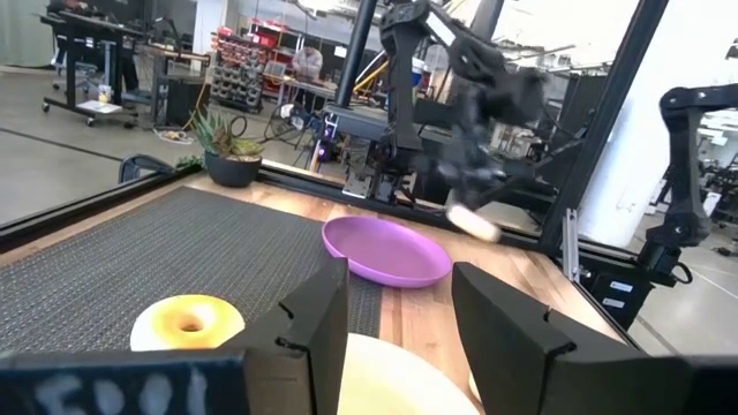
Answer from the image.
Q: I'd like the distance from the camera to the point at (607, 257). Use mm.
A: Looks like 777 mm.
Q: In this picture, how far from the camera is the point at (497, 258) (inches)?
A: Roughly 25.4 in.
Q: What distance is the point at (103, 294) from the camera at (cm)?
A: It's 31.0 cm away.
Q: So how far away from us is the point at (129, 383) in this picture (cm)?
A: 3.5 cm or so.
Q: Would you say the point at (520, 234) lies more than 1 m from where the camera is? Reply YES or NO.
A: NO.
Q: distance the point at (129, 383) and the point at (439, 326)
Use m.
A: 0.379 m or so.
